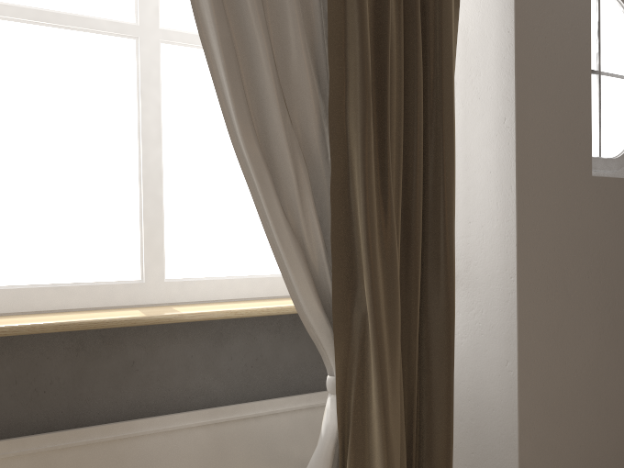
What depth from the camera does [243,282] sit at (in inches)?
126

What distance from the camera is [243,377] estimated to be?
307 cm

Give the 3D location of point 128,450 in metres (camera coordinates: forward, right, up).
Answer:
(2.66, -0.61, -0.72)

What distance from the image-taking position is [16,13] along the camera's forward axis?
270 centimetres

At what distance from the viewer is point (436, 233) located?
2562 millimetres

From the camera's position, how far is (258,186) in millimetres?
2278

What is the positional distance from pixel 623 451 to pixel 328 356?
4.30 ft

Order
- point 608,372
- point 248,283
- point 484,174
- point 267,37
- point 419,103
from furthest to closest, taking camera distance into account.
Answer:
point 248,283, point 608,372, point 484,174, point 419,103, point 267,37

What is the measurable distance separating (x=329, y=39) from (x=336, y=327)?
83 centimetres

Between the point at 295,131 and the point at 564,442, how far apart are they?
143 centimetres

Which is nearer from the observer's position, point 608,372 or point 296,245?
point 296,245

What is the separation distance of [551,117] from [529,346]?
775 mm

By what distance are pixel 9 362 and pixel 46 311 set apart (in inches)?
9.8

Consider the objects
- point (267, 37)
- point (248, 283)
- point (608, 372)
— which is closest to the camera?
point (267, 37)

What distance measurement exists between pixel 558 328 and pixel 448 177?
0.68 metres

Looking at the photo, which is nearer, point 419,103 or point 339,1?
point 339,1

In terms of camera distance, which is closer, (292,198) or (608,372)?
(292,198)

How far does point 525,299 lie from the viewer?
2.67 metres

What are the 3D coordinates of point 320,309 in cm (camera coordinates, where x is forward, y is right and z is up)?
(237, 3, -22)

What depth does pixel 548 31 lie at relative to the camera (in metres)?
2.77

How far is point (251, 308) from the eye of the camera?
282 cm

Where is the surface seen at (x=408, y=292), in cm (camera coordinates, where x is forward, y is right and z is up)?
(256, 30, -18)

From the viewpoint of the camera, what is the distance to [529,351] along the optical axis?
269 centimetres
